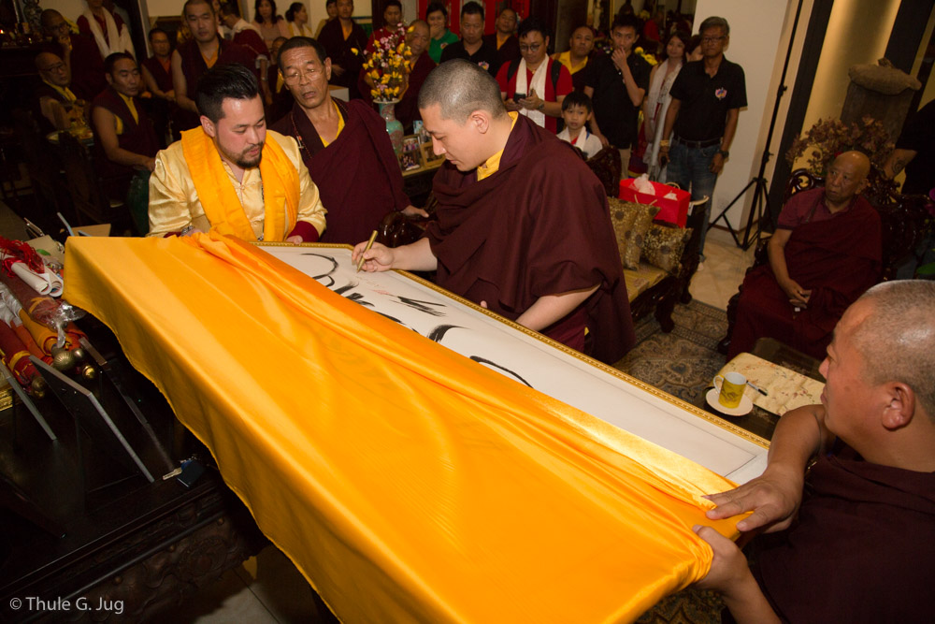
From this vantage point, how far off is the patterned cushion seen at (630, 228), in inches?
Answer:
about 127.7 in
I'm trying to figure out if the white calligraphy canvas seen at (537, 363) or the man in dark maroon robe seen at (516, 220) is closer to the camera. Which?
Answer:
the white calligraphy canvas
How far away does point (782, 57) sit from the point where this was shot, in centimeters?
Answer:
about 414.3 cm
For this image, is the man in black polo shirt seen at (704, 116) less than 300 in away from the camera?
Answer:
yes
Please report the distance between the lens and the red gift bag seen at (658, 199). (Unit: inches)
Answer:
about 134.7 in
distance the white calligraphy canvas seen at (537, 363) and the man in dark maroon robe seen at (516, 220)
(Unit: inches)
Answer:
about 20.5 in
